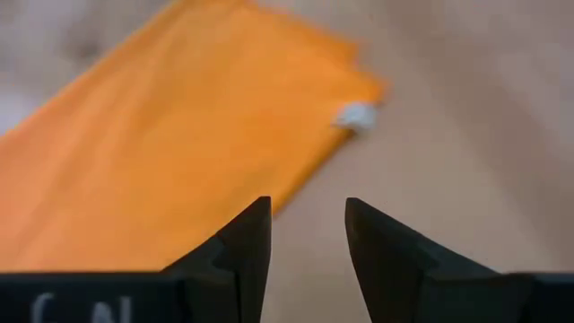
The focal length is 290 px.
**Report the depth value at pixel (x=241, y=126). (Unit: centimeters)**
21.0

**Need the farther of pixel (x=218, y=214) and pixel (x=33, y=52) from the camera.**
pixel (x=33, y=52)

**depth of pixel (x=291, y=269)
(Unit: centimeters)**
16.5

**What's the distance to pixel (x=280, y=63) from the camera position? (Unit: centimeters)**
22.9

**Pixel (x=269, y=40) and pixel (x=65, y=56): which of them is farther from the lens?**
pixel (x=65, y=56)

